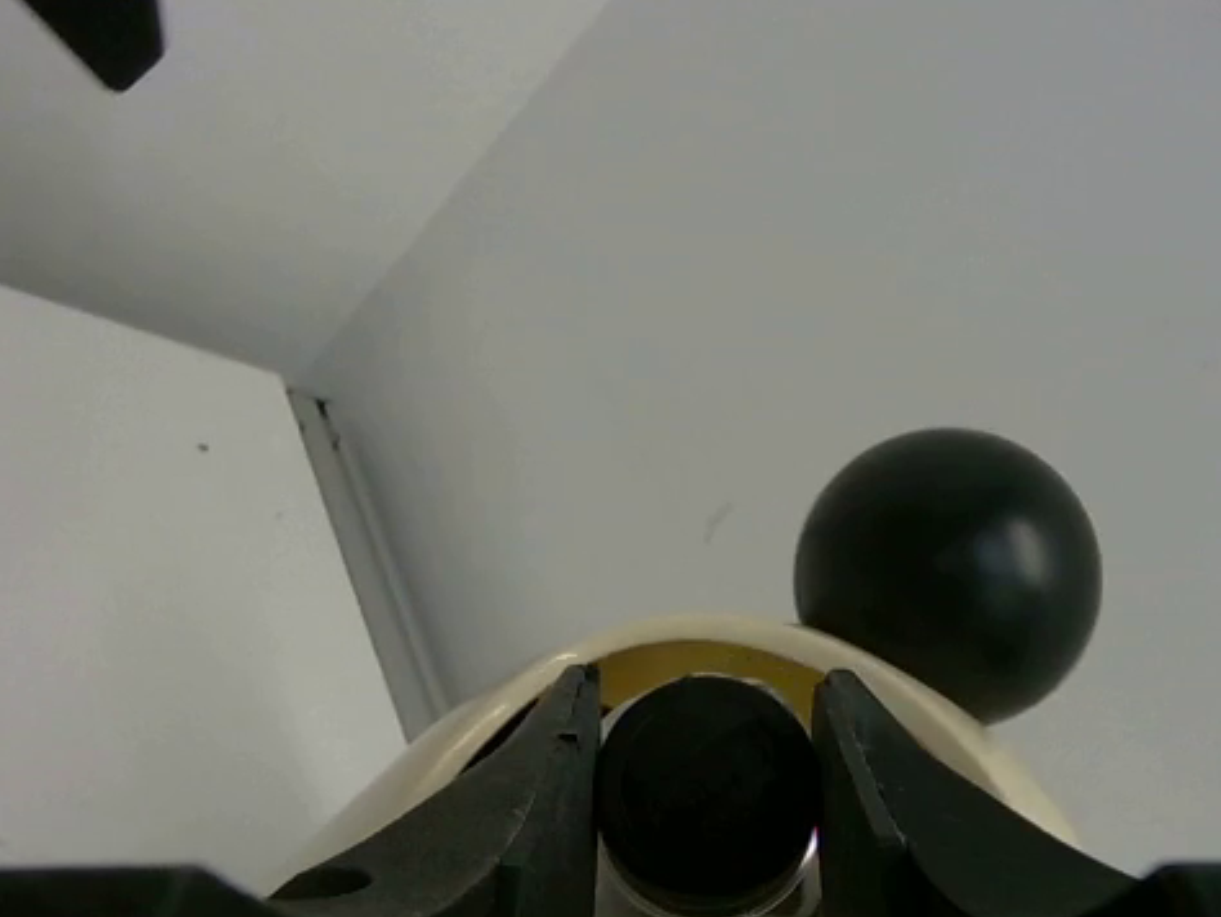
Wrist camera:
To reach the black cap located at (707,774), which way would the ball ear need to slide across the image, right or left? left
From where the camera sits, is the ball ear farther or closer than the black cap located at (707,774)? farther
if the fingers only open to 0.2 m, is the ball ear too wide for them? no
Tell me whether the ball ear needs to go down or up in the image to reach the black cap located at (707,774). down
